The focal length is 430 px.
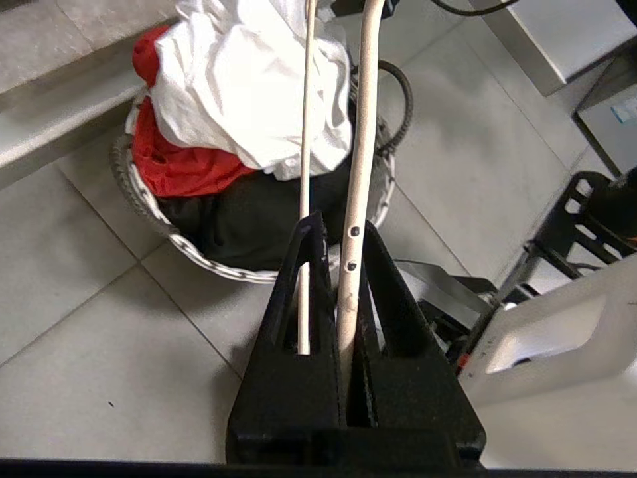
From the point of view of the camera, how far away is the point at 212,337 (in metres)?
0.80

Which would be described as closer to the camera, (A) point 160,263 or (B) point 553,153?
(A) point 160,263

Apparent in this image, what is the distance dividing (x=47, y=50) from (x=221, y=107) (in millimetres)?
286

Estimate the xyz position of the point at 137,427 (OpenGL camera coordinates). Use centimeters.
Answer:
(-31.0, -32.0, -71.0)

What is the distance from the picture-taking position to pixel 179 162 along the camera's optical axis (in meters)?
0.51

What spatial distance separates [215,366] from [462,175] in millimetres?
830

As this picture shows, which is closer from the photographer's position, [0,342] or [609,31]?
[0,342]

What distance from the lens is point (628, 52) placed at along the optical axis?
1.70 metres

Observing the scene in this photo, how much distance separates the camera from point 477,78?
1349 mm

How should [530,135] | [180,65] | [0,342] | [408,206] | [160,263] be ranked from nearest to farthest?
[180,65] → [0,342] → [160,263] → [408,206] → [530,135]

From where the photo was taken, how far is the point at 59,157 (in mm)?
762

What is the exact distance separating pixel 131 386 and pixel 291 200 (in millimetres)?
442

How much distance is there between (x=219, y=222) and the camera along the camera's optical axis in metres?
0.52

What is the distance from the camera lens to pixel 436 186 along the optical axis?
1157mm

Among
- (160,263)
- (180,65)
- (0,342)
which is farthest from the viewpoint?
(160,263)

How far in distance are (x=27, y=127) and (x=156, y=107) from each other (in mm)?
333

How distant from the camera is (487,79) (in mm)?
1371

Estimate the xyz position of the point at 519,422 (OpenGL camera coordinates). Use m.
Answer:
(0.168, -0.154, -0.367)

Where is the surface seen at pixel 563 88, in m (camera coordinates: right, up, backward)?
(0.849, 0.523, -1.546)

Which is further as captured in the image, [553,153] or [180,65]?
[553,153]

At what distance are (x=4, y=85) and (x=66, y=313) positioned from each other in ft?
1.24

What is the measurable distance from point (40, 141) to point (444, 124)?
99.4 cm

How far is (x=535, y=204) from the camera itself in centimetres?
132.0
